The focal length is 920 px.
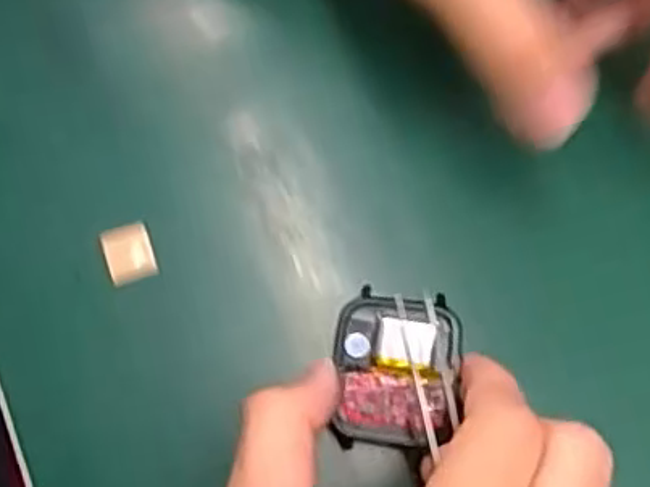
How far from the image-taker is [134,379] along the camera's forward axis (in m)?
0.319

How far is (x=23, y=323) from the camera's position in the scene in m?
0.310

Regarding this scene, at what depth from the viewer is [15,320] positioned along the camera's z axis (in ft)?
1.016

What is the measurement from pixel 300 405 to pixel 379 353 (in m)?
0.036

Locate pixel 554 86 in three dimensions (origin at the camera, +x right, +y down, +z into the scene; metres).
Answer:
(0.065, -0.045, 0.263)

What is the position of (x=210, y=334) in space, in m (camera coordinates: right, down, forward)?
(-0.042, 0.033, 0.331)

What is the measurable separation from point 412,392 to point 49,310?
0.422ft

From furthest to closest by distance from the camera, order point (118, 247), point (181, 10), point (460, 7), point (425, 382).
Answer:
point (181, 10) > point (118, 247) > point (425, 382) > point (460, 7)

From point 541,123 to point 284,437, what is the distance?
0.380 feet

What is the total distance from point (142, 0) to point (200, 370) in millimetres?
149

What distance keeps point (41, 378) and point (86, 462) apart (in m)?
0.032

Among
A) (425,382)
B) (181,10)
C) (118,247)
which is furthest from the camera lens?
(181,10)

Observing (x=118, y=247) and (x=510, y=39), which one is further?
(x=118, y=247)

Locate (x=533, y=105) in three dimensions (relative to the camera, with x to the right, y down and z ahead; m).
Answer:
(0.059, -0.039, 0.264)

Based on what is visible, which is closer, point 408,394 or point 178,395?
point 408,394

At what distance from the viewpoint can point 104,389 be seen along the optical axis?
315 mm

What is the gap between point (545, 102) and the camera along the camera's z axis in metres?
0.264

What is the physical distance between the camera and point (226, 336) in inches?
13.13

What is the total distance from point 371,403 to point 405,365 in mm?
16

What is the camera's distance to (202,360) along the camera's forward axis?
1.075 feet

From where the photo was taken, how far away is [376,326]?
0.925ft

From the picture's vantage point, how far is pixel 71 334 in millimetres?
315

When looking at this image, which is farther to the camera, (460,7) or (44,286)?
(44,286)
